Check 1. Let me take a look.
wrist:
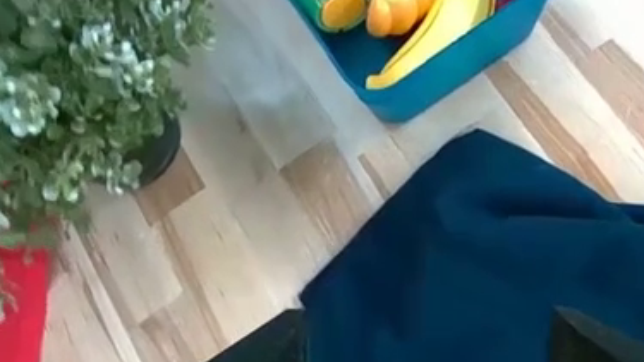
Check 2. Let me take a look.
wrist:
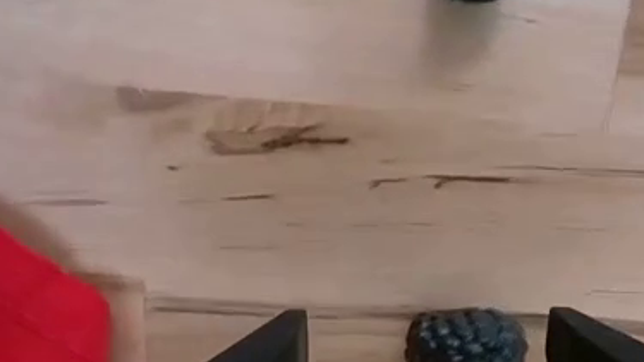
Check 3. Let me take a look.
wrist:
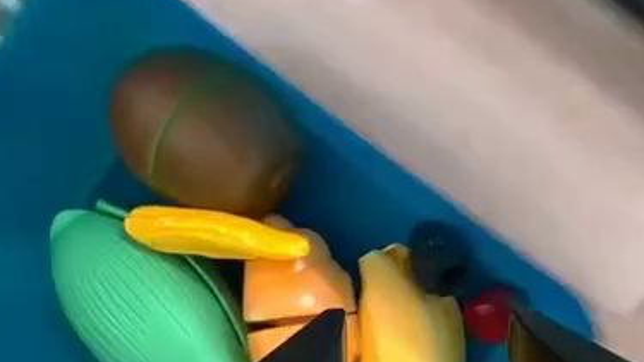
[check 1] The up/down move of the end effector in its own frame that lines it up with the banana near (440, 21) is 59 mm up.
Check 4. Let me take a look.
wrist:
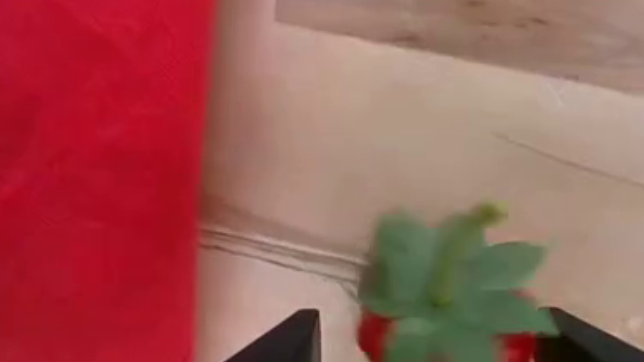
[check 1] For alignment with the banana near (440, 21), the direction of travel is right.
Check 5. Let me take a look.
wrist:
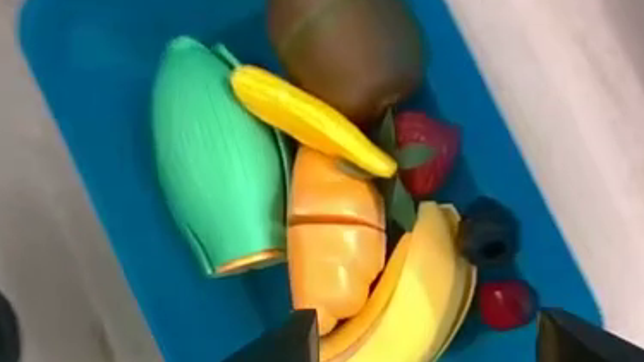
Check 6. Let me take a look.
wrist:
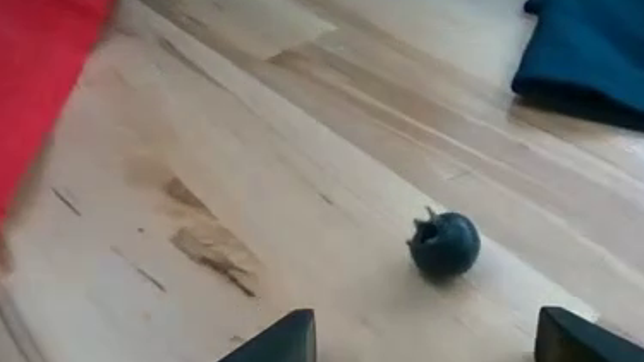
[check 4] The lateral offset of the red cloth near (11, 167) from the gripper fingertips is 68 mm left.
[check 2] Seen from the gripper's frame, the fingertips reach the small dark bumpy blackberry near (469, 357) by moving 8 mm right, 10 mm down and 6 mm forward.
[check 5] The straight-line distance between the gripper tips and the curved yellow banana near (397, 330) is 93 mm.
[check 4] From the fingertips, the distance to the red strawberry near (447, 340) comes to 5 mm.
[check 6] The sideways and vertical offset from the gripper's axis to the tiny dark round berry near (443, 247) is 2 mm right and 12 mm up.
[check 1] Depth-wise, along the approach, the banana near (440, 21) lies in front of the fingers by 233 mm.
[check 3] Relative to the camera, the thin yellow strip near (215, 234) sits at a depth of 176 mm.
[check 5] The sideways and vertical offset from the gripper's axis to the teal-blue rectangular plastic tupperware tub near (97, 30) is 113 mm left and 55 mm up.
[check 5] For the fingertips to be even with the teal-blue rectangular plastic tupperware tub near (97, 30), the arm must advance 116 mm.
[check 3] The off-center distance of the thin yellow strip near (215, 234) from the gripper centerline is 63 mm left.
